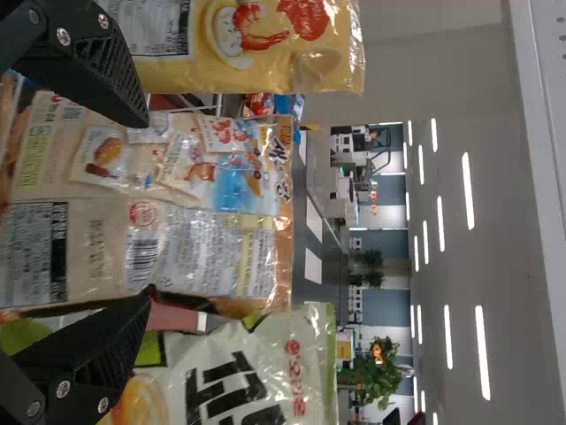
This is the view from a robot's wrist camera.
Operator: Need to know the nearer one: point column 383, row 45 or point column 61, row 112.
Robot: point column 61, row 112
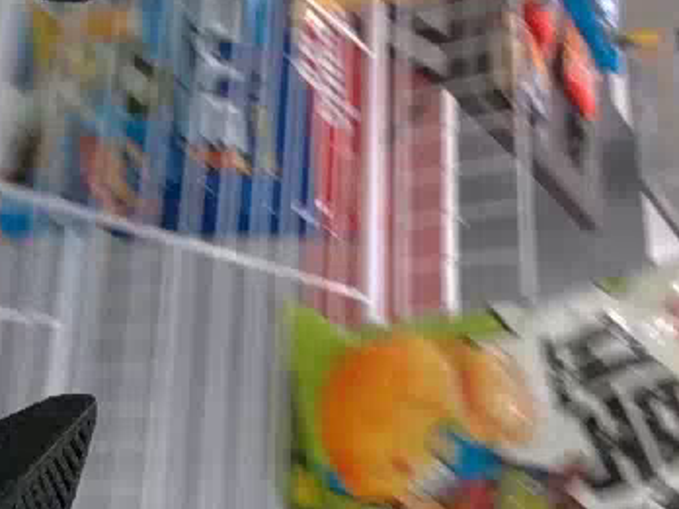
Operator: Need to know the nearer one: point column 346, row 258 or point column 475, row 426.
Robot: point column 475, row 426
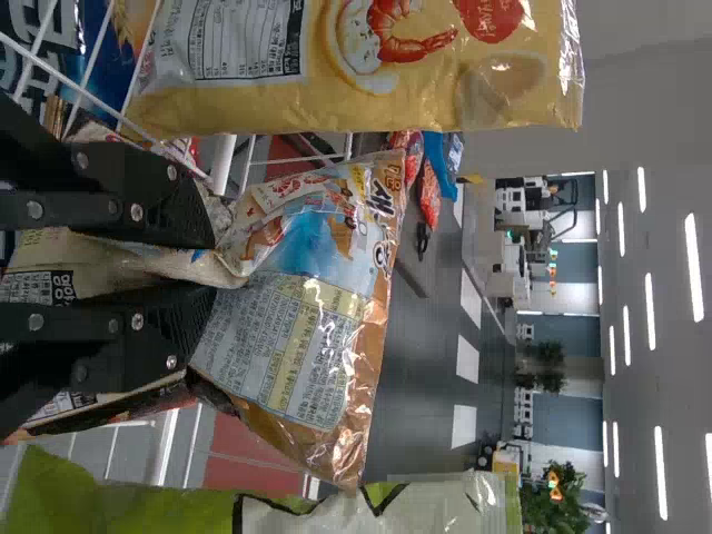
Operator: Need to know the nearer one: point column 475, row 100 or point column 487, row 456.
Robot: point column 475, row 100
